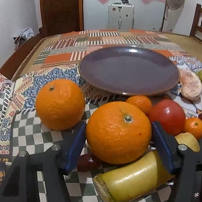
Prompt: Depth to the large orange at (x=118, y=132), please. A rough figure will do.
Response: About 9 cm.

Prompt: Depth to the purple plate at (x=129, y=69), please. A rough figure will do.
Response: About 23 cm.

Prompt: Depth to the dark plum at (x=87, y=162), please. A rough figure will do.
Response: About 11 cm.

Prompt: Depth to the surface at (x=105, y=32), please. A rough figure will do.
Response: About 104 cm.

Prompt: Depth to the red tomato at (x=167, y=116), please. A rough figure will do.
Response: About 11 cm.

Prompt: Depth to the surface at (x=138, y=13), please. A rough figure will do.
Response: About 162 cm.

Prompt: How far is the large orange at (x=118, y=132) away from the yellow cut cylinder fruit at (x=131, y=179)? A rough figure will do.
Response: Approximately 4 cm.

Prompt: please estimate depth for the yellow cut cylinder fruit at (x=131, y=179)
A rough figure will do.
Response: Roughly 8 cm.

